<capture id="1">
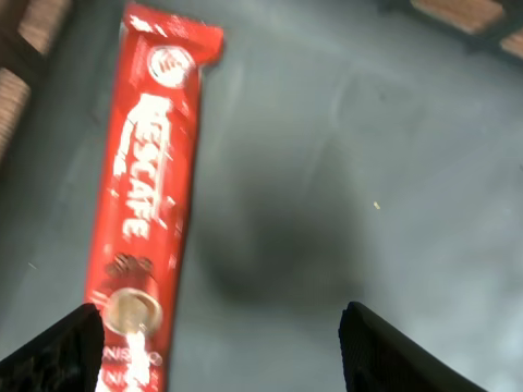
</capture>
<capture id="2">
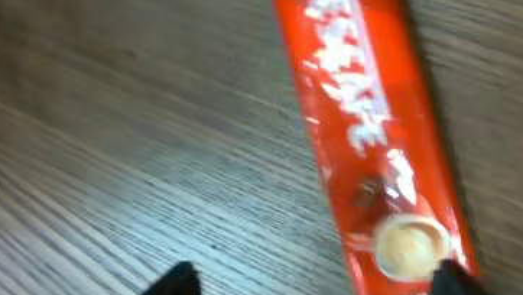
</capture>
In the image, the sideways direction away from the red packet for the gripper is left.
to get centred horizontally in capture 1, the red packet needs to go right.
